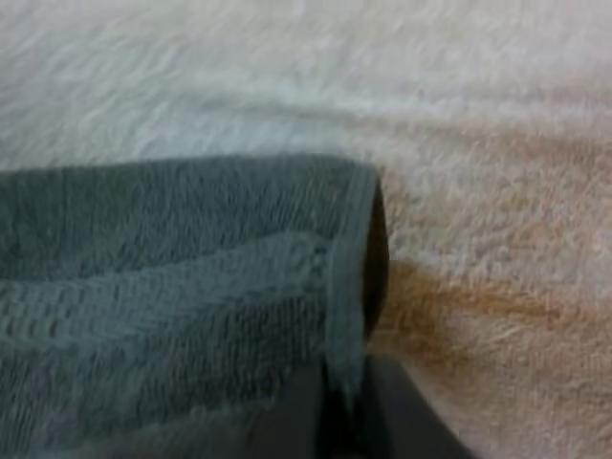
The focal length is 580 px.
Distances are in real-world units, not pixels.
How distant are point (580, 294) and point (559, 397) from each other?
0.048 meters

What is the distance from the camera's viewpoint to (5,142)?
32.6cm

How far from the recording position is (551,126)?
0.275 meters

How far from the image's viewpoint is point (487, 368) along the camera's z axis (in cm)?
27.6

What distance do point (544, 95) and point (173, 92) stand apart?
185 mm

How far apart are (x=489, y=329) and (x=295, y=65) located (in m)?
0.162

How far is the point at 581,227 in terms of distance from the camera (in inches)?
10.67

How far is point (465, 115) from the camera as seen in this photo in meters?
0.281

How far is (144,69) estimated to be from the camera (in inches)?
12.27

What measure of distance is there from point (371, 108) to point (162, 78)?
0.112 metres

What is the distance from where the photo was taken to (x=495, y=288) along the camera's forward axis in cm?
27.7

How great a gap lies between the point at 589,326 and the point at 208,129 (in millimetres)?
209

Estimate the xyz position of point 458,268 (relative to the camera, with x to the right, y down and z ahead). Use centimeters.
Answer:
(7.0, 1.4, 28.0)

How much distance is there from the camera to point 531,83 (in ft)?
0.908

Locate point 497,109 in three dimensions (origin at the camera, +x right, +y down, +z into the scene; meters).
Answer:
(0.088, -0.061, 0.279)

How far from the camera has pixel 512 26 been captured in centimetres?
28.4

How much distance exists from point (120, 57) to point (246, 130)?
0.081 meters

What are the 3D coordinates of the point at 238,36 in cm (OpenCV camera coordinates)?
(-3.9, -10.5, 30.4)
